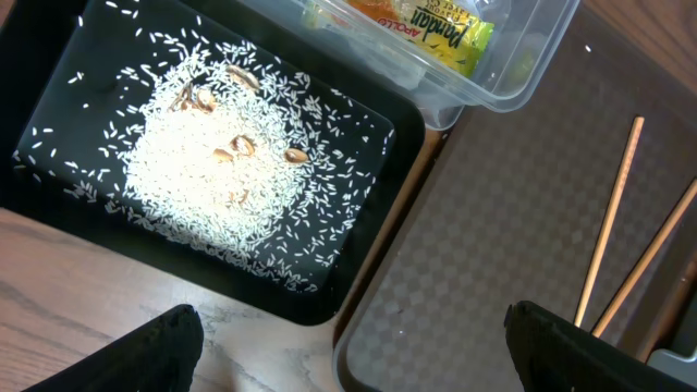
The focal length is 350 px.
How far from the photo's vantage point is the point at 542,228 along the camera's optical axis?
34.4cm

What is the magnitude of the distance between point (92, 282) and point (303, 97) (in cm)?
22.0

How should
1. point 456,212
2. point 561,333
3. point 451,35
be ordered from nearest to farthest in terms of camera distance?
point 561,333
point 451,35
point 456,212

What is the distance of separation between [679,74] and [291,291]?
441 mm

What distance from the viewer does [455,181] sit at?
32.0cm

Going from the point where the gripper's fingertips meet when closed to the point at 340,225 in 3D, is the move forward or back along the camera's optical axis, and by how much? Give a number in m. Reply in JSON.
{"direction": "forward", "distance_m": 0.208}

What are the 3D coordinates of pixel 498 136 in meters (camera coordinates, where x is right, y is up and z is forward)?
(0.135, 0.056, 0.324)

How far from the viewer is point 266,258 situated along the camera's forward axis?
0.961ft

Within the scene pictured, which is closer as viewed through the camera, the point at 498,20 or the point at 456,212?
the point at 498,20

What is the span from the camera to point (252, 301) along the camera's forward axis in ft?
0.920

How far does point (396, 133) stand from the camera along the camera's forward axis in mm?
304

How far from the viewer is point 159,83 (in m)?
0.265

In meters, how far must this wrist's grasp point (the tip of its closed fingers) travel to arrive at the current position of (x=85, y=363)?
0.057

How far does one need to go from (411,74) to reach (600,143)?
22.3 centimetres

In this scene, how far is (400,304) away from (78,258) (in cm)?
26.4

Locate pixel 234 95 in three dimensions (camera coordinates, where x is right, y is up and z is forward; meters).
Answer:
(-0.091, 0.080, 0.276)

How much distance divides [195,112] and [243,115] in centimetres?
3.6

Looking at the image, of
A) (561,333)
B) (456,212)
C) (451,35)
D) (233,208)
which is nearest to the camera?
(561,333)

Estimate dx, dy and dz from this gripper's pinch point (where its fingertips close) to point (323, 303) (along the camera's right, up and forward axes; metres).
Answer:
(-0.022, -0.056, 0.203)

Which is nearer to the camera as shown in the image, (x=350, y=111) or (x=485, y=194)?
(x=350, y=111)

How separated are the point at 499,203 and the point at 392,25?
18.5cm

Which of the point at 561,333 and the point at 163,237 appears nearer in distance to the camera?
the point at 561,333

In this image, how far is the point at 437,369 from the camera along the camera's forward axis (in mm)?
337

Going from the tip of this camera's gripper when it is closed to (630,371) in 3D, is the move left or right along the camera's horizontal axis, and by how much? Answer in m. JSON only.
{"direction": "right", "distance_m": 0.047}

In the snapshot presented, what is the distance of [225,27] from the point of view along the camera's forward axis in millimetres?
270

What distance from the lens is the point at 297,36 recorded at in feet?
0.862

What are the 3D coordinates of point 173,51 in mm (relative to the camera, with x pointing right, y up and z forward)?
(-134, 110, 265)
